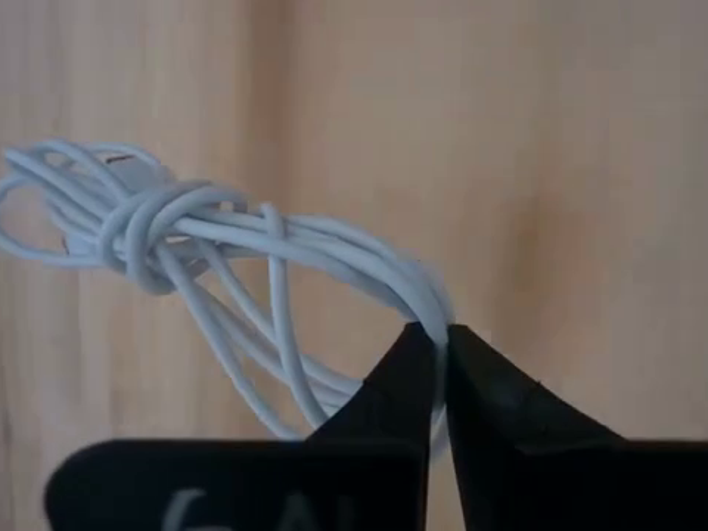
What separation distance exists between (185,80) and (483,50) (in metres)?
0.151

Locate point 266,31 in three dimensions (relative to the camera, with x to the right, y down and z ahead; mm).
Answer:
(-42, -113, 236)

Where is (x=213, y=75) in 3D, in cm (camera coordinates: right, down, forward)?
(-7.0, -9.6, 24.9)

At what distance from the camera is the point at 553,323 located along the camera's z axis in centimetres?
20.8

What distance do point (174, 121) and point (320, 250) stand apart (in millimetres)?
186

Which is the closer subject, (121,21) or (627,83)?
(627,83)

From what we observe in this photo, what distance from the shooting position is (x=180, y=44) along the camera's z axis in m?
0.253

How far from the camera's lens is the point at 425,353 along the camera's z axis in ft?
0.288

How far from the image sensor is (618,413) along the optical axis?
20.3 cm

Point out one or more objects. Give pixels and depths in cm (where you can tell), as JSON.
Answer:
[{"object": "coil", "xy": [425, 301], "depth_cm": 10.2}, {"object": "white USB-C cable", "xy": [177, 238]}]

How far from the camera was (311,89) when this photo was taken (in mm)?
233

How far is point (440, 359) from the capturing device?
0.301 feet

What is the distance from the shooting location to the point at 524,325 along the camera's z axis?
213 mm

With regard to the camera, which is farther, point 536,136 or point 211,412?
point 211,412

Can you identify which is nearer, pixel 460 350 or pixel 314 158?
pixel 460 350

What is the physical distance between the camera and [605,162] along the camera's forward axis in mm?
189

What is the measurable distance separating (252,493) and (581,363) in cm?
20.5

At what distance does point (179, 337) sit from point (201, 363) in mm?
20
